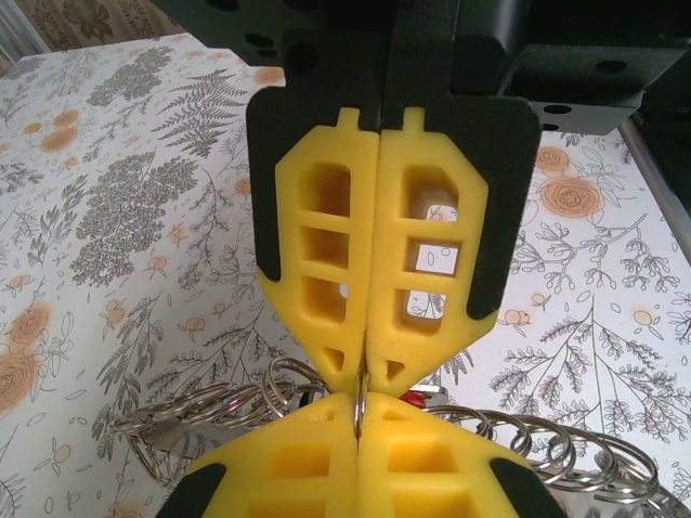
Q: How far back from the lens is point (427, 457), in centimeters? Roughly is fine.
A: About 7 centimeters
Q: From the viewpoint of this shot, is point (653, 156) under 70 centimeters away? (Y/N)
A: Y
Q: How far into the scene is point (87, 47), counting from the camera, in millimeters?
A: About 647 millimeters
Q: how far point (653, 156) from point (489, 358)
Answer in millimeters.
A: About 206 millimeters
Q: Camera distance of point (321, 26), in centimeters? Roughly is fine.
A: About 8 centimeters
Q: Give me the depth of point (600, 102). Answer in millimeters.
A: About 97 millimeters
